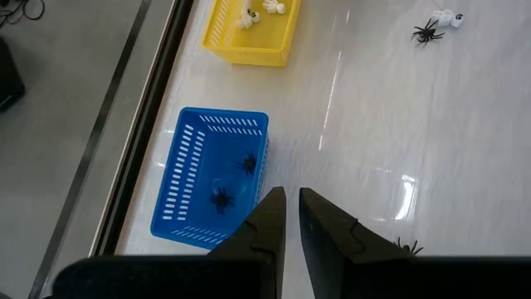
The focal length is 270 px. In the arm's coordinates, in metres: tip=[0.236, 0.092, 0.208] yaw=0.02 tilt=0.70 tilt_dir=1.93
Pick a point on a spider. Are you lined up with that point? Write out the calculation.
Spider: pixel (220, 198)
Where the gripper would land, going straight down: (328, 222)
Error right in the image: about -0.132 m
Error up in the image: about 0.032 m
Image right, in the arm's axes = (cos(yaw), sin(yaw)) = (cos(0.02), sin(0.02)) = (1.000, 0.020)
Image up, in the arm's axes = (-sin(yaw), cos(yaw)) = (-0.020, 1.000)
Move = error right * image right + error up * image up = -0.132 * (1.000, 0.020) + 0.032 * (-0.020, 1.000) = (-0.133, 0.029) m
New position = tip + move = (0.236, 0.092) + (-0.133, 0.029) = (0.103, 0.121) m
Distance to move = sqrt((-0.133)^2 + 0.029^2) = 0.136 m
Lined up (within 0.02 m)? 0.136 >= 0.02, so no
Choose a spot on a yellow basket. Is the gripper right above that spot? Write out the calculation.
Yellow basket: pixel (268, 51)
Where the gripper would land, going straight down: (328, 222)
Error right in the image: about -0.053 m
Error up in the image: about 0.197 m
Image right, in the arm's axes = (cos(yaw), sin(yaw)) = (cos(0.02), sin(0.02)) = (1.000, 0.020)
Image up, in the arm's axes = (-sin(yaw), cos(yaw)) = (-0.020, 1.000)
Move = error right * image right + error up * image up = -0.053 * (1.000, 0.020) + 0.197 * (-0.020, 1.000) = (-0.057, 0.196) m
New position = tip + move = (0.236, 0.092) + (-0.057, 0.196) = (0.179, 0.288) m
Distance to move = sqrt((-0.057)^2 + 0.196^2) = 0.204 m
Lined up (within 0.02 m)? 0.204 >= 0.02, so no
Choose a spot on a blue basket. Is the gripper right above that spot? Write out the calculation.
Blue basket: pixel (218, 135)
Where the gripper would land, going straight down: (328, 222)
Error right in the image: about -0.137 m
Error up in the image: about 0.116 m
Image right, in the arm's axes = (cos(yaw), sin(yaw)) = (cos(0.02), sin(0.02)) = (1.000, 0.020)
Image up, in the arm's axes = (-sin(yaw), cos(yaw)) = (-0.020, 1.000)
Move = error right * image right + error up * image up = -0.137 * (1.000, 0.020) + 0.116 * (-0.020, 1.000) = (-0.139, 0.113) m
New position = tip + move = (0.236, 0.092) + (-0.139, 0.113) = (0.097, 0.205) m
Distance to move = sqrt((-0.139)^2 + 0.113^2) = 0.179 m
Lined up (within 0.02 m)? 0.179 >= 0.02, so no
